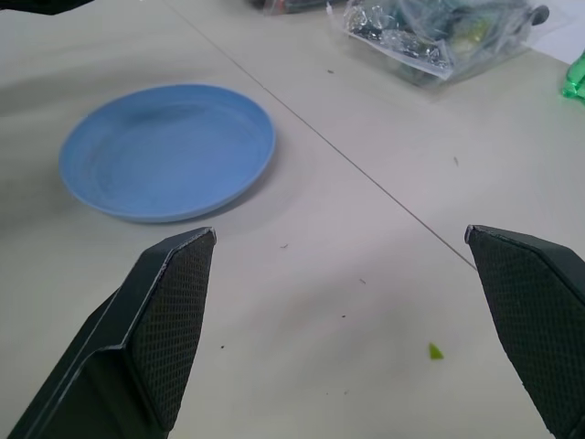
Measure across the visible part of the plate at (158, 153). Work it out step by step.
Actual span: about 19.6 cm
Endpoints: (60, 153), (271, 153)
Span in the image = 271 - 60 = 211 px
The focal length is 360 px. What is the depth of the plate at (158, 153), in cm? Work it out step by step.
Distance = focal length * actual span / span in the image = 360 * 19.6 / 211 = 33.4 cm
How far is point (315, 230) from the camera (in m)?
0.301
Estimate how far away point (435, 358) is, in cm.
22.7
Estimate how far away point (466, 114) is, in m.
0.427
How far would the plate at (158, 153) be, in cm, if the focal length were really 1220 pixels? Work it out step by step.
Distance = focal length * actual span / span in the image = 1220 * 19.6 / 211 = 113.3 cm
